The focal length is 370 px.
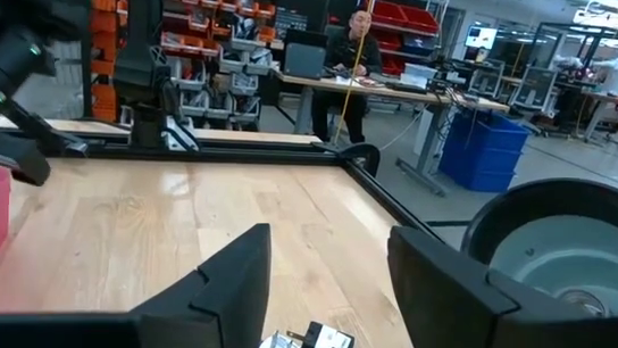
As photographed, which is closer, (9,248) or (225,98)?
(9,248)

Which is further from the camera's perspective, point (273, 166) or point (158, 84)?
point (273, 166)

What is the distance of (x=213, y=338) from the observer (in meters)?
0.06

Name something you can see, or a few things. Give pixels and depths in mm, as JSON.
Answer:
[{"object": "table", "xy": [314, 230], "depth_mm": 496}]

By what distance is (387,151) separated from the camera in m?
3.58

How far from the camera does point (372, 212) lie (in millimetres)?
574

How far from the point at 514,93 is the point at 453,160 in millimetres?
2907

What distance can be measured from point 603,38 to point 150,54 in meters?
6.26

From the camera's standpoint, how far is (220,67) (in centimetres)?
209.6

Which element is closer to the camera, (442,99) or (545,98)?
(442,99)

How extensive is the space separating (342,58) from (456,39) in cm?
333.9

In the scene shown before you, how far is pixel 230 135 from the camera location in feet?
2.50

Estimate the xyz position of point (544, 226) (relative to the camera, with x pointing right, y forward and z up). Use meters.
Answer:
(0.179, 0.286, -0.040)

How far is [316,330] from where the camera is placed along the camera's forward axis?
0.29 meters

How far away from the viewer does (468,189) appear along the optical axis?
3062 millimetres

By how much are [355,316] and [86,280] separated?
259 millimetres

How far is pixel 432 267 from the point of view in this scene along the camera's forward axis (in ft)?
0.26

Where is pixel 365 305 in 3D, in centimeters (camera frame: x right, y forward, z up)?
(5.7, 37.8, -13.5)
